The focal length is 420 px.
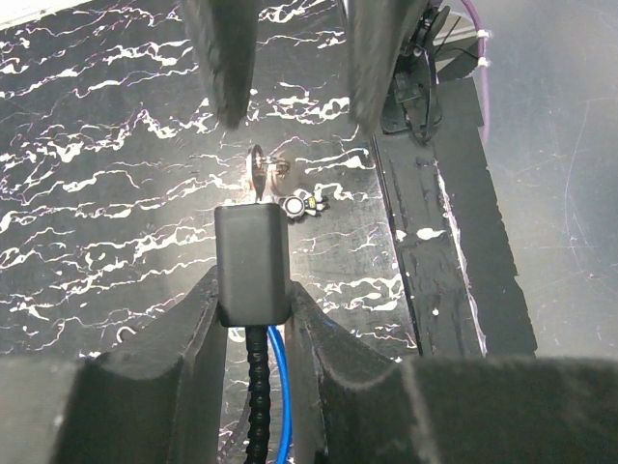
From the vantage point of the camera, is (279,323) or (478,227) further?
(478,227)

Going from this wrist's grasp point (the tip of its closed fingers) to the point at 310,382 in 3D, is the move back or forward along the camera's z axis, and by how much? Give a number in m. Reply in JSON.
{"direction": "back", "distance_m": 0.073}

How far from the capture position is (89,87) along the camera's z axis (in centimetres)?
58.1

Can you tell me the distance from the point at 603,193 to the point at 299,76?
0.378 metres

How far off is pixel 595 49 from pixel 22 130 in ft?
2.516

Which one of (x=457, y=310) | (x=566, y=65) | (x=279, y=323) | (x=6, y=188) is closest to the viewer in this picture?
(x=279, y=323)

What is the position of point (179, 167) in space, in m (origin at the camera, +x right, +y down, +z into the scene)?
(-0.176, -0.087, 0.548)

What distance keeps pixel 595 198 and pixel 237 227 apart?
0.519 meters

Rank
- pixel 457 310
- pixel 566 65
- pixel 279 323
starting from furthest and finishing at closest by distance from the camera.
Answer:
pixel 566 65, pixel 457 310, pixel 279 323

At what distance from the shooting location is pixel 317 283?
509mm

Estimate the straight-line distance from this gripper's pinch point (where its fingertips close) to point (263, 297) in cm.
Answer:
4.8

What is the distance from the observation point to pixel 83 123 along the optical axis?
1.879 ft

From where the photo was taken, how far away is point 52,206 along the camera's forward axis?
557 mm

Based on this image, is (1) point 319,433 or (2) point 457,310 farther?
(2) point 457,310

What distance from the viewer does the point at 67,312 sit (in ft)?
1.738

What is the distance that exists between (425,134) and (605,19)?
0.810 feet

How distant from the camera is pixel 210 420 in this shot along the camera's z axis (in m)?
0.098

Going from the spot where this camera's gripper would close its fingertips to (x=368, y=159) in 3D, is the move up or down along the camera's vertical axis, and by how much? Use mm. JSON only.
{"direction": "up", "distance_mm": 108}

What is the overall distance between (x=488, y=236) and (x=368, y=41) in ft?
1.489

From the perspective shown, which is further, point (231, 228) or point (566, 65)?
point (566, 65)

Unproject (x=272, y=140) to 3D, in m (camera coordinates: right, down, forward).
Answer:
(-0.048, -0.118, 0.543)

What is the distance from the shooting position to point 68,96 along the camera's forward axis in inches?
22.94

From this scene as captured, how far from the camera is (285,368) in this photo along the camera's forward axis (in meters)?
0.489

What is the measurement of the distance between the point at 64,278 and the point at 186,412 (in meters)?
0.567

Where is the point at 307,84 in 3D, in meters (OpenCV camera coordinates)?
(-0.003, -0.193, 0.551)

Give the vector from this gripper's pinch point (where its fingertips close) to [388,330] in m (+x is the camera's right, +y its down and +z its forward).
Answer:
(0.110, 0.094, 0.345)

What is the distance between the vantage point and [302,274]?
51.2 cm
